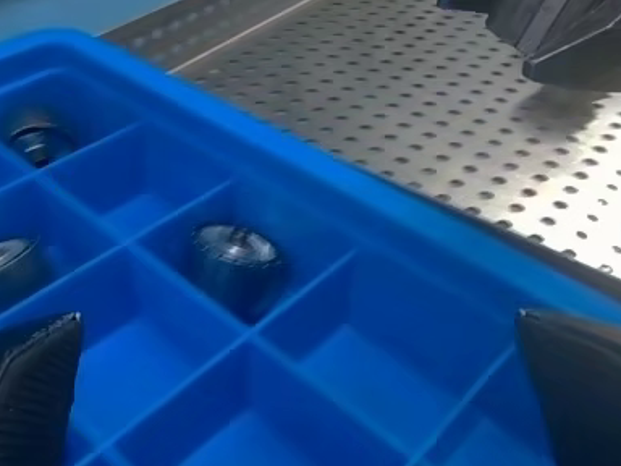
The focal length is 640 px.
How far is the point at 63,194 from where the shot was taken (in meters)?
0.23

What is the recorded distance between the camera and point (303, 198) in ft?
0.73

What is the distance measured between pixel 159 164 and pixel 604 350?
0.691 feet

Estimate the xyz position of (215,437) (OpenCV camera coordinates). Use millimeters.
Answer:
(-29, 63, 189)

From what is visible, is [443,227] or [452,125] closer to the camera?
[443,227]

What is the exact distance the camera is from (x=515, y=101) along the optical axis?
400 mm

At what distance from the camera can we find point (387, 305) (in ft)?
0.70

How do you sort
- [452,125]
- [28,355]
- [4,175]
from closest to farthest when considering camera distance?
[28,355] → [4,175] → [452,125]

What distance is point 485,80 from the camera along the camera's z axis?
0.42 meters

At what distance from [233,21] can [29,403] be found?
0.40 meters

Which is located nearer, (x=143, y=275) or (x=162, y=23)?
(x=143, y=275)

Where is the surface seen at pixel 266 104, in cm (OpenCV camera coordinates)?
(-2.7, -7.5, 38.0)

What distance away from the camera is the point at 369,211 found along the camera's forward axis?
0.679 ft

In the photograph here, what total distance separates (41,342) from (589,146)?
0.35m

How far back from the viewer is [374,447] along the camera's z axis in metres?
0.17

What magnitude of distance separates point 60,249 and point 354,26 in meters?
0.31

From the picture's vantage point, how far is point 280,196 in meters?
0.23

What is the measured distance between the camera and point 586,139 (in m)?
0.37

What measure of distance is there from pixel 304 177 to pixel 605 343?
0.14 metres

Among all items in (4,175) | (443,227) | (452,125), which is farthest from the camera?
(452,125)

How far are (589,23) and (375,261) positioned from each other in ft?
0.29

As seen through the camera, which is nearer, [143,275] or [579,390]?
[579,390]

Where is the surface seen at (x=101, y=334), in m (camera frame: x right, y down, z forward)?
(-0.072, 0.035, 0.210)
